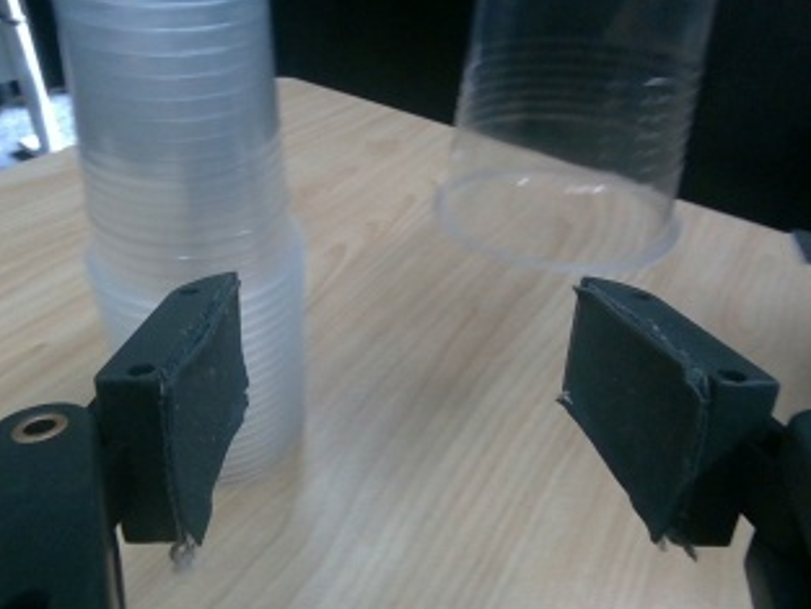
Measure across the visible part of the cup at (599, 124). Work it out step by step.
Actual span ≈ 5.7 cm
Endpoints: (459, 102), (684, 138)
Span in pixels = √((684 - 459)² + (138 - 102)²) = 228 px
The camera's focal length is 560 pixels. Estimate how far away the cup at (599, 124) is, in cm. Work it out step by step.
Depth = focal length · actual span / span in pixels = 560 · 5.7 / 228 = 14.0 cm
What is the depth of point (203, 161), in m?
0.147
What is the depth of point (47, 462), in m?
0.061
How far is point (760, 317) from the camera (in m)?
0.328
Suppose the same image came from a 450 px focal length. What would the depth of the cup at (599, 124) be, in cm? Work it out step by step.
Depth = focal length · actual span / span in pixels = 450 · 5.7 / 228 = 11.2 cm
